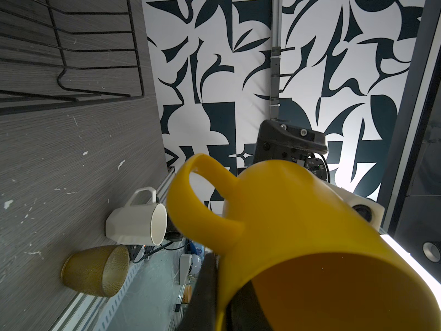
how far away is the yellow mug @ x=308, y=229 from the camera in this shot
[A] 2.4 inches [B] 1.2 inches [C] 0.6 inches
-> A
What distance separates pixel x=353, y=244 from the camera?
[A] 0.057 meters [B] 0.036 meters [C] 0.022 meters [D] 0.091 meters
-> A
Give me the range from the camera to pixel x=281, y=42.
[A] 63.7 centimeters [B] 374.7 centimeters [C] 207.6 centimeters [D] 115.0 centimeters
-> A
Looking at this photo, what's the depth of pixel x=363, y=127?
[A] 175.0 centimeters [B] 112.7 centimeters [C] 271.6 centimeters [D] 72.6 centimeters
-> D
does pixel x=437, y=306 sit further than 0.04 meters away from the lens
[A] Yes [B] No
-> A
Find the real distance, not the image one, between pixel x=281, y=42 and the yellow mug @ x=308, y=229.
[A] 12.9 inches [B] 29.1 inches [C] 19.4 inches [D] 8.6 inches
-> B
